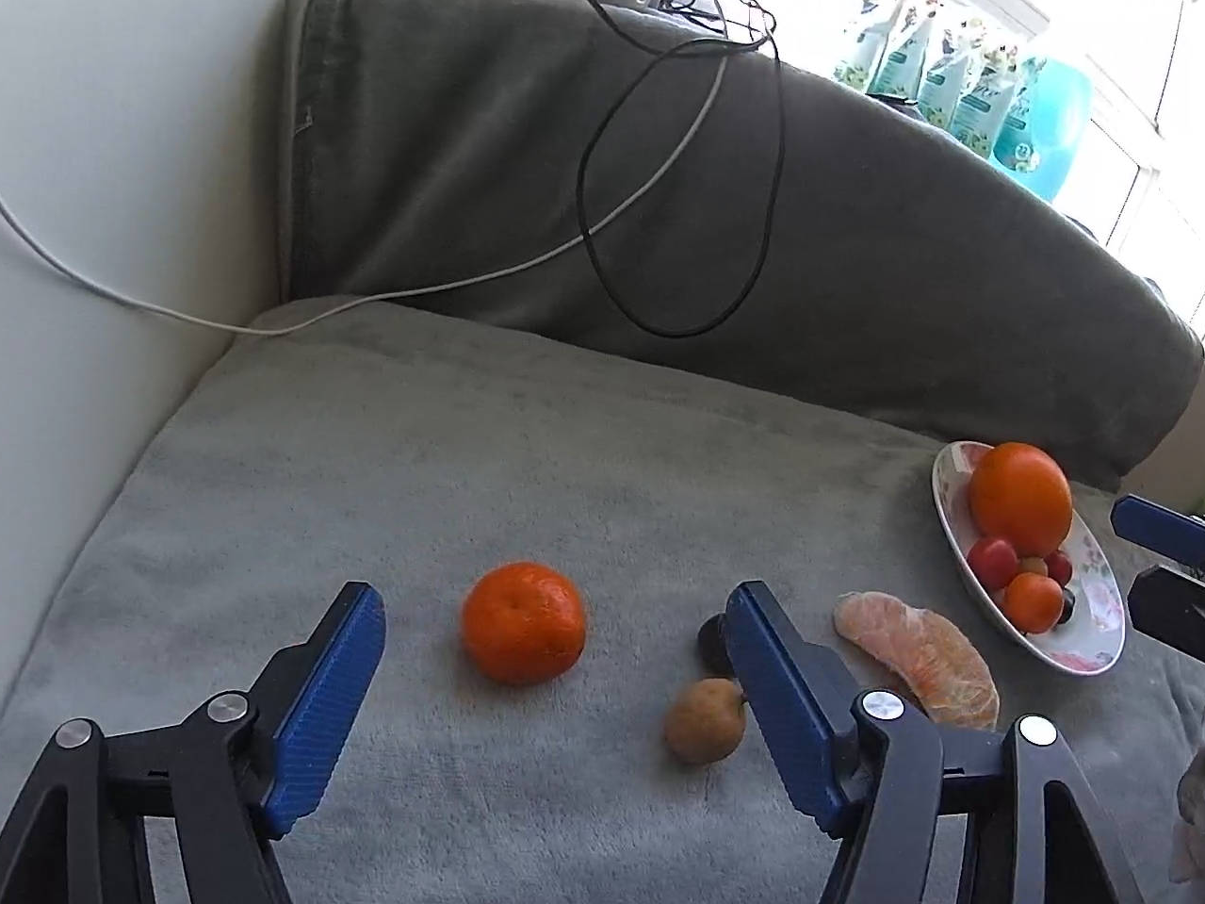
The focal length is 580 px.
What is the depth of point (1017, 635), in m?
0.196
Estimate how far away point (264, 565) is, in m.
0.190
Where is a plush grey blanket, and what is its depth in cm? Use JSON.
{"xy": [473, 470], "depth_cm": 24.8}
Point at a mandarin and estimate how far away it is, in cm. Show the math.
Location: (523, 635)
Opposite edges: (460, 624), (586, 624)
Size in pixels = 586 − 460 = 126 px
Actual size ≈ 4.0 cm
Distance = focal length × actual size ÷ size in pixels = 580 × 4.0 ÷ 126 = 18.4 cm
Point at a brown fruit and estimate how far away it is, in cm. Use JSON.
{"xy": [703, 719], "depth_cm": 16.6}
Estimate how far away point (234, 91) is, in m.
0.213
